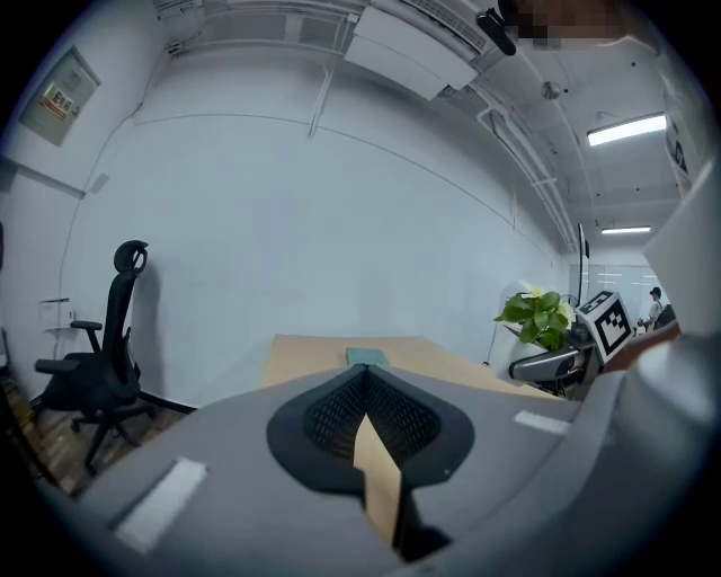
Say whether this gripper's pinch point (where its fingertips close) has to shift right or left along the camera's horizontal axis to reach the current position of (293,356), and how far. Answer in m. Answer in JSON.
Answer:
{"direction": "left", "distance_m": 0.294}

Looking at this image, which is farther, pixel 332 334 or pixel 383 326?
pixel 383 326

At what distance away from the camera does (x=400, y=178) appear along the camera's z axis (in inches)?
43.93

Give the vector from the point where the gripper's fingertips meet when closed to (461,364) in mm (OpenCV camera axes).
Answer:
(492, 341, 640)

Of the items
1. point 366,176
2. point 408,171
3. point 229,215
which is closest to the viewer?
point 229,215

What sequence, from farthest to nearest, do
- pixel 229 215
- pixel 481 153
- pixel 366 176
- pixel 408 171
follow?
pixel 481 153 > pixel 408 171 > pixel 366 176 > pixel 229 215

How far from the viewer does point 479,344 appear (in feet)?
5.18

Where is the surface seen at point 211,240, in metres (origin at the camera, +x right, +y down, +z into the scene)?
(-0.835, -0.256, 0.738)

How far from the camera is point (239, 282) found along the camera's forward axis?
2.670ft

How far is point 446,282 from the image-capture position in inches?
52.04

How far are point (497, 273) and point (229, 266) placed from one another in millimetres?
2393

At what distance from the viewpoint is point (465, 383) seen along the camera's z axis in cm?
56.5

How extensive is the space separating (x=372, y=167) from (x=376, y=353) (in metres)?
1.17

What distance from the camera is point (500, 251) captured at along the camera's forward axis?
1633 millimetres

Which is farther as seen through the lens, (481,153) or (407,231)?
(481,153)

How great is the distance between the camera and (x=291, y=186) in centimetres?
87.1

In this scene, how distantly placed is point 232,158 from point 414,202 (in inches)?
49.22

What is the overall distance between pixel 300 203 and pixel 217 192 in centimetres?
49.8

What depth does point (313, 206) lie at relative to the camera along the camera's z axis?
0.93 m

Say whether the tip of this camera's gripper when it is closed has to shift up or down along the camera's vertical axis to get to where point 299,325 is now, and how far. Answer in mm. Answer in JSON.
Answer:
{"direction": "down", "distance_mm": 169}

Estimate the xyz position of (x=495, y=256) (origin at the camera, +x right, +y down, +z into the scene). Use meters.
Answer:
(1.461, -0.339, 1.588)

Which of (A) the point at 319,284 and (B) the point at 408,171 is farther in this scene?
(B) the point at 408,171

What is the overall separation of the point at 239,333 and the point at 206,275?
371mm

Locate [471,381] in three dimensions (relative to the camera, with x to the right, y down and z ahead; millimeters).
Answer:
(450, 393, 582)

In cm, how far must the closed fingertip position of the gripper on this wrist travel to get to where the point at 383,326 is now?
105.5

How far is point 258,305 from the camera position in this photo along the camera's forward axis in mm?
858

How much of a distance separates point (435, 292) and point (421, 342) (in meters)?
0.42
